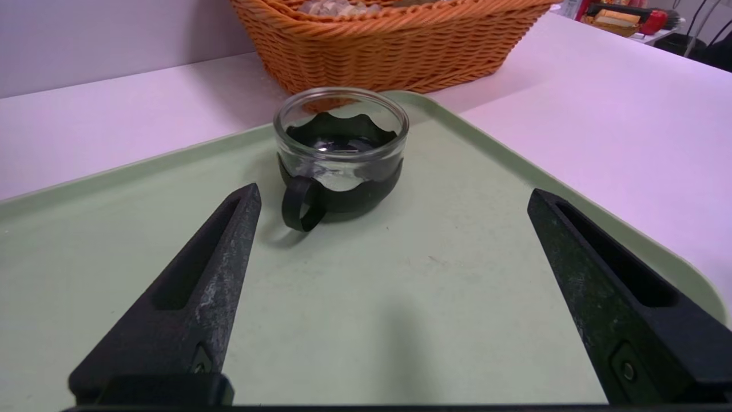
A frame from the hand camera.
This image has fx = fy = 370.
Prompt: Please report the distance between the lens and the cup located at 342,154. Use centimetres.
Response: 19

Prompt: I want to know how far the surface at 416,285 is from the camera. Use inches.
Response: 8

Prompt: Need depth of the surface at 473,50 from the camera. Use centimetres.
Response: 34

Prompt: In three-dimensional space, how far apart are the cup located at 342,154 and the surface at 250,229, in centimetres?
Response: 9

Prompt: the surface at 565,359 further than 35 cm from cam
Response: Nope.

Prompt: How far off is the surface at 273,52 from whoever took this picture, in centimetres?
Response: 30

